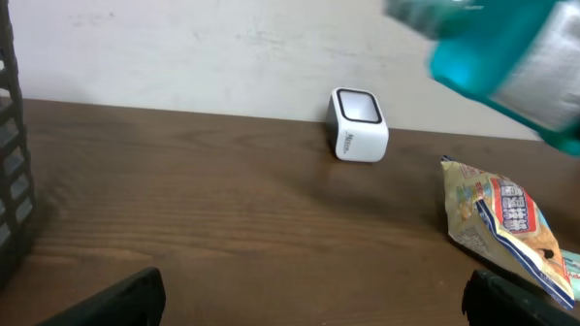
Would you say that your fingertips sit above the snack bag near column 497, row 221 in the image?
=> No.
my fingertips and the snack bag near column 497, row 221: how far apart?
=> 0.328 metres.
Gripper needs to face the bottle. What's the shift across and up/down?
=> Right 0.124 metres, then up 0.055 metres.
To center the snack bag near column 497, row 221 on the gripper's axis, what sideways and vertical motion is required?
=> Right 0.206 metres, then down 0.128 metres.
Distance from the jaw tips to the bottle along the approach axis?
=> 0.121 metres.
